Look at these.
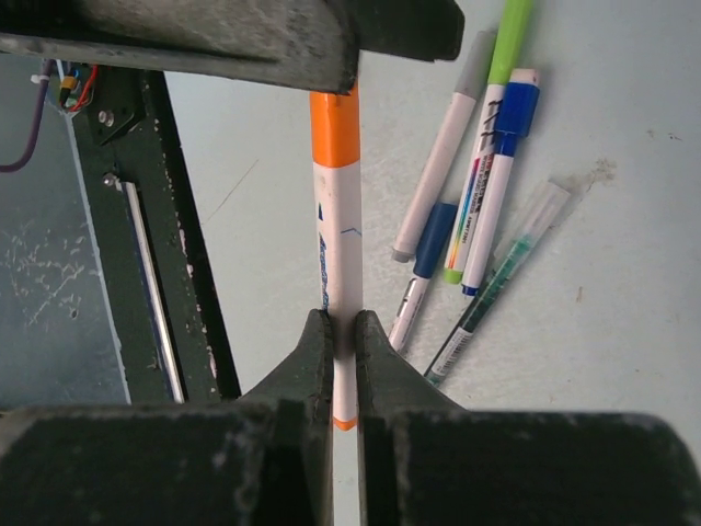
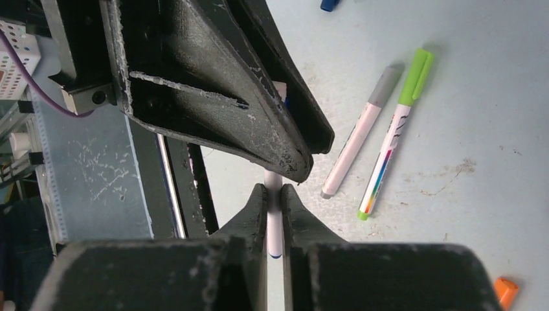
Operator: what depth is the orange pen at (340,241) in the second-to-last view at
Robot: Roughly 12.9 cm.
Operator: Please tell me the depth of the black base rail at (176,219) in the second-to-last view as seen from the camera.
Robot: Roughly 37.5 cm.
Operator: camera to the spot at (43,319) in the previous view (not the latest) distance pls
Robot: Roughly 50.9 cm.
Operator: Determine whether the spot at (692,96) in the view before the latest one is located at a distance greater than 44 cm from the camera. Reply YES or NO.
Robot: NO.
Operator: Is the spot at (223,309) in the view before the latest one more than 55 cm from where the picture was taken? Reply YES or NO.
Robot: NO.
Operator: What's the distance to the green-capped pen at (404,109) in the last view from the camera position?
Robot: Roughly 20.9 cm.
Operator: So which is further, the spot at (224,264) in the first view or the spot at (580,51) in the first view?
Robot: The spot at (224,264) in the first view.
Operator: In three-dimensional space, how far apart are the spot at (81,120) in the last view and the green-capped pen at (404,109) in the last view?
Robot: Roughly 55.9 cm.
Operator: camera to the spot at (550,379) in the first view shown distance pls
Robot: Roughly 22.9 cm.
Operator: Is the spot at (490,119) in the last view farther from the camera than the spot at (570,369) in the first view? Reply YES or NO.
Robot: NO.
